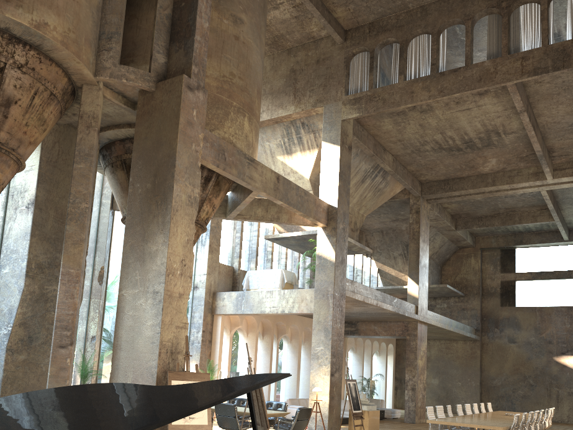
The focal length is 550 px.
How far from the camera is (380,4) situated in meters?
15.7

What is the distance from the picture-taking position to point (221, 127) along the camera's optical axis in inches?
472

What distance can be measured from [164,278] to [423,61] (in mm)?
10277

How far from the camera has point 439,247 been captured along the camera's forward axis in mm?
28156

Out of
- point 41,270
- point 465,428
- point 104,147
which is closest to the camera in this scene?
point 41,270

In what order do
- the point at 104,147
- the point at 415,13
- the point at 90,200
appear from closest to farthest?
1. the point at 90,200
2. the point at 104,147
3. the point at 415,13

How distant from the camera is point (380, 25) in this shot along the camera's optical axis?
53.1ft

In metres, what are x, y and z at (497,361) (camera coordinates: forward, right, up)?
(27.39, 10.85, -7.50)

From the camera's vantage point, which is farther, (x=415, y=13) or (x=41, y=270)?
(x=415, y=13)

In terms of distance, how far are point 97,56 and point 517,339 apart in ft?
81.0

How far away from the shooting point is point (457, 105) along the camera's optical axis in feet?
52.9

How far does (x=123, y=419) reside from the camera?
175 centimetres

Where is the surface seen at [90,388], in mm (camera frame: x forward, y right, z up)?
(2307, -861, -758)

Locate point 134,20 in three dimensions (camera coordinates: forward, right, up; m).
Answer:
(12.16, -3.21, 4.04)

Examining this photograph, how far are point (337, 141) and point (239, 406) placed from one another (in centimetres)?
781

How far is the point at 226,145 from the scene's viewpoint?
38.8 ft

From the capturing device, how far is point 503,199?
23.5 m

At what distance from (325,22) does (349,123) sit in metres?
2.76

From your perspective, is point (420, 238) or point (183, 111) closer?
point (183, 111)

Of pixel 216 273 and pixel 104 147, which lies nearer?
pixel 104 147

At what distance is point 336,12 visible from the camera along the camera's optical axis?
16.1m

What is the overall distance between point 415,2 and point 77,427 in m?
15.8

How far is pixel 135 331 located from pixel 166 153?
299cm
